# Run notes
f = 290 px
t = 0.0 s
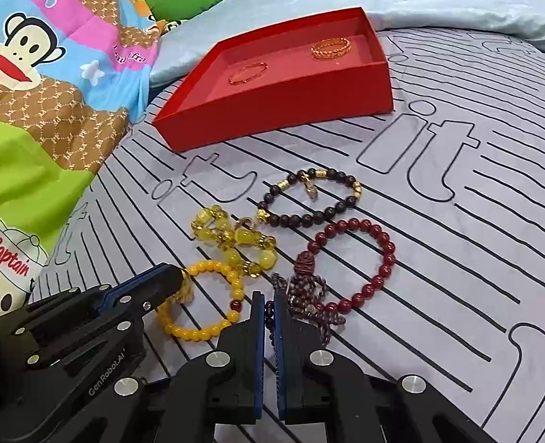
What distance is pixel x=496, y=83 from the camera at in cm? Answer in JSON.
{"answer_cm": 21.6}
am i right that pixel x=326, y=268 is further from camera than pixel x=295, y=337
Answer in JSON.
{"answer": true}
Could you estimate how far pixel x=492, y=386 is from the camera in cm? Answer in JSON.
{"answer_cm": 9.8}
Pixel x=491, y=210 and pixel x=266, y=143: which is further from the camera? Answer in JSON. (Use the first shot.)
{"answer": "pixel x=266, y=143"}
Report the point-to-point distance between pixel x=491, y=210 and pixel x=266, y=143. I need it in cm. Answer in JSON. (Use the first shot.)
{"answer_cm": 19.7}
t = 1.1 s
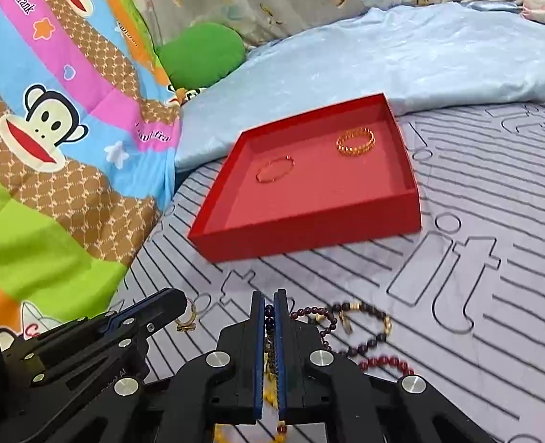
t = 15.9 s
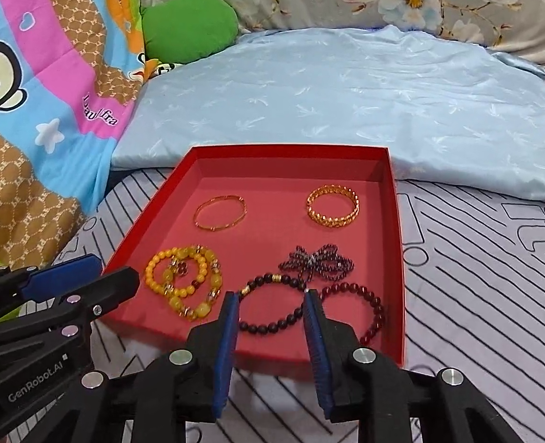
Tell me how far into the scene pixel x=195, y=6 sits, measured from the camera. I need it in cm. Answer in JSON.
{"answer_cm": 78.2}
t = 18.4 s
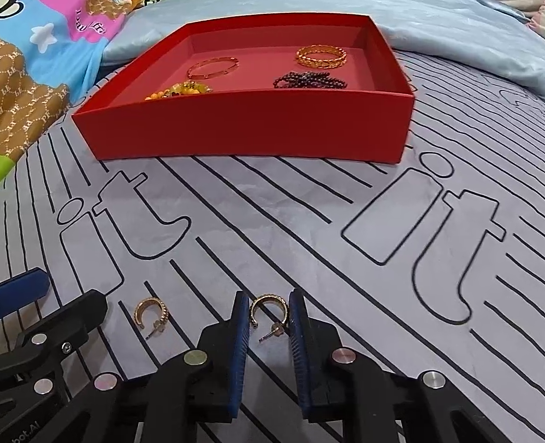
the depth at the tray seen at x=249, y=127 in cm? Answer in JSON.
{"answer_cm": 17.4}
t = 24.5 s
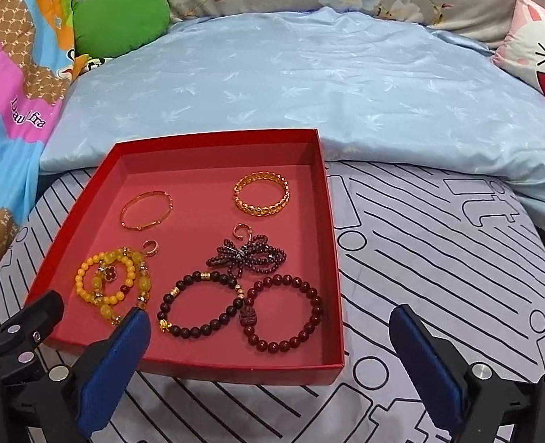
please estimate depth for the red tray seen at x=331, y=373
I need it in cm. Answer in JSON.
{"answer_cm": 14.6}
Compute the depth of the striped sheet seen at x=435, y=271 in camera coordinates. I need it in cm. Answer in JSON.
{"answer_cm": 22.7}
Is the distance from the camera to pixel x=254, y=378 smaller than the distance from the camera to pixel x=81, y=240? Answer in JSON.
{"answer": true}
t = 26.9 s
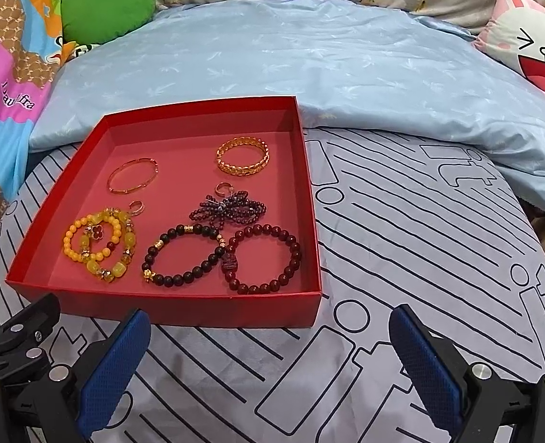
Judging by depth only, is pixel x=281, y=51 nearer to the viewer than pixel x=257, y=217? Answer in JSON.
{"answer": false}
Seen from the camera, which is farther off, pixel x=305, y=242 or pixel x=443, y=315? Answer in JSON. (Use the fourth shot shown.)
{"answer": "pixel x=305, y=242"}
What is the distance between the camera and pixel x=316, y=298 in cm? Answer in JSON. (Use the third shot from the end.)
{"answer_cm": 13.1}
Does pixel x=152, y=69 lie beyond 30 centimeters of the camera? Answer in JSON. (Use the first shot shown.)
{"answer": true}
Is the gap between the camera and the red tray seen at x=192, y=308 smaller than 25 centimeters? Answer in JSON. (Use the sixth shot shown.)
{"answer": true}
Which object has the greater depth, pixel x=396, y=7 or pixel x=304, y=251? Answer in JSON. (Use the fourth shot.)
{"answer": "pixel x=396, y=7"}
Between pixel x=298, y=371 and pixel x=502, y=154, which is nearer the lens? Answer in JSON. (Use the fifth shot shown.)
{"answer": "pixel x=298, y=371"}
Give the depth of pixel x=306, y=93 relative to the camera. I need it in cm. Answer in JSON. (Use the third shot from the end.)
{"answer_cm": 14.8}
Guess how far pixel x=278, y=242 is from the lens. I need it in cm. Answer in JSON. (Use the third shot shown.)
{"answer_cm": 29.0}
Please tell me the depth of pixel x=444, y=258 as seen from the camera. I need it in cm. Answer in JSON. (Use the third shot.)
{"answer_cm": 24.3}
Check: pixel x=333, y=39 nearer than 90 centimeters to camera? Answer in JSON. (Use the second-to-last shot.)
{"answer": true}
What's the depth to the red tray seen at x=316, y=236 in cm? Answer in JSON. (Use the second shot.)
{"answer_cm": 27.8}
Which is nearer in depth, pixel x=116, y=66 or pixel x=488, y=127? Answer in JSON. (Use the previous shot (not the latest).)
{"answer": "pixel x=488, y=127"}
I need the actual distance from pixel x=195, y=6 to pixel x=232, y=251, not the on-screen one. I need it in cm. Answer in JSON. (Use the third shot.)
{"answer_cm": 93.6}
